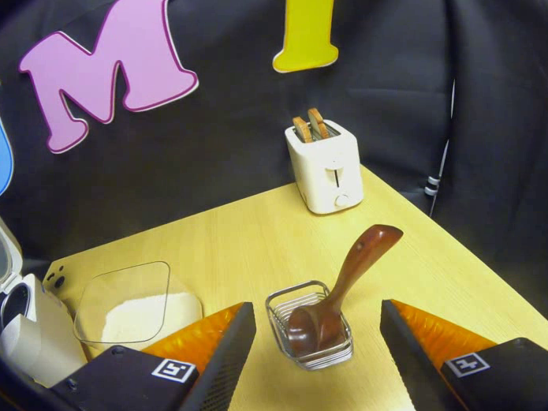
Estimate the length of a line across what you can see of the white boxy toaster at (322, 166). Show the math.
True size ≈ 13.4 cm
Edge pixels: (294, 173), (359, 157)
Size in pixels = √((359 - 294)² + (173 - 157)²) = 67 px
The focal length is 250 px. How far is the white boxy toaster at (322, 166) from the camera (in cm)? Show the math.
Distance from the camera = focal length × true size / size in pixels = 250 × 13.4 / 67 = 50.0 cm
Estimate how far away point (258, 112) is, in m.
0.524
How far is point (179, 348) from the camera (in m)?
0.084
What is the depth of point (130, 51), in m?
0.290
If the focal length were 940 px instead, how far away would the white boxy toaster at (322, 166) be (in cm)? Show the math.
Distance from the camera = focal length × true size / size in pixels = 940 × 13.4 / 67 = 188.0 cm
